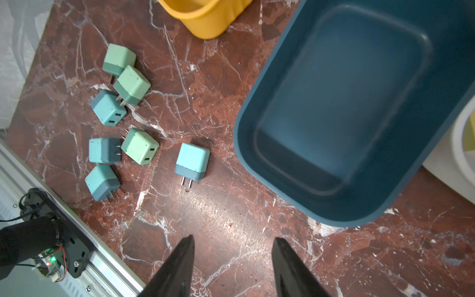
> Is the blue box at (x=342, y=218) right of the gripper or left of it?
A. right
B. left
A
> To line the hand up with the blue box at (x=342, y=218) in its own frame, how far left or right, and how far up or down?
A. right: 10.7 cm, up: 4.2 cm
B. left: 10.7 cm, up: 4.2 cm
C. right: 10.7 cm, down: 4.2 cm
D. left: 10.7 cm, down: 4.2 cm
C
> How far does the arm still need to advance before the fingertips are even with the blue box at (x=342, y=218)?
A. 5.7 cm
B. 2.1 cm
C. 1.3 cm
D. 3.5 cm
A
